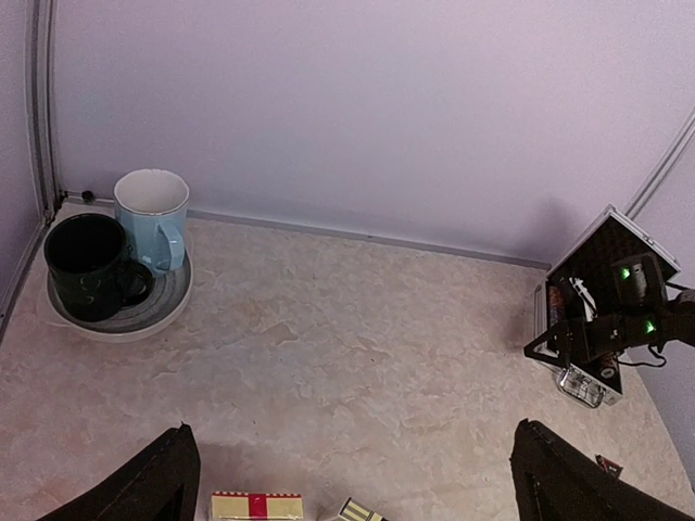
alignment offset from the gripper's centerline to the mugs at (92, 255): left 28.5 cm; down 6.7 cm
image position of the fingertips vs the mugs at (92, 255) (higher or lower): lower
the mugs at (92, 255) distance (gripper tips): 39.7 cm
